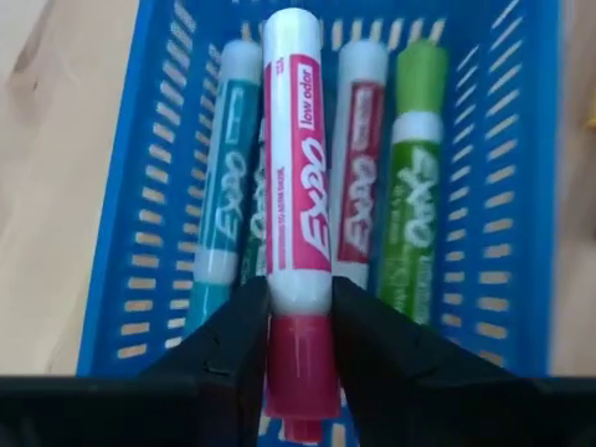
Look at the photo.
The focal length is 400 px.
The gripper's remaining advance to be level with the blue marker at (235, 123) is 6 cm.
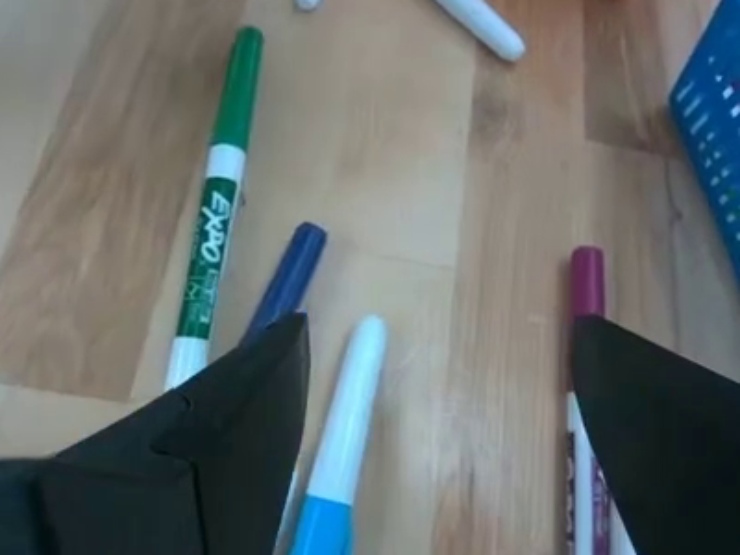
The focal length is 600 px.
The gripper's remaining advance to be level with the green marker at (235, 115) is 9 cm.
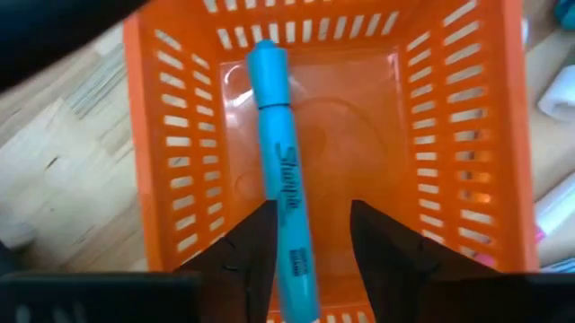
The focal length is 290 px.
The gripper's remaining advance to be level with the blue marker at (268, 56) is 3 cm.
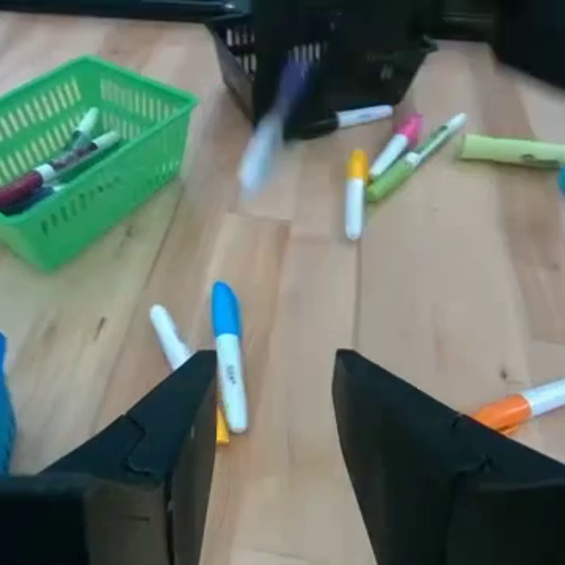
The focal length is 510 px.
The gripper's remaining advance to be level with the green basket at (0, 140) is 26 cm.
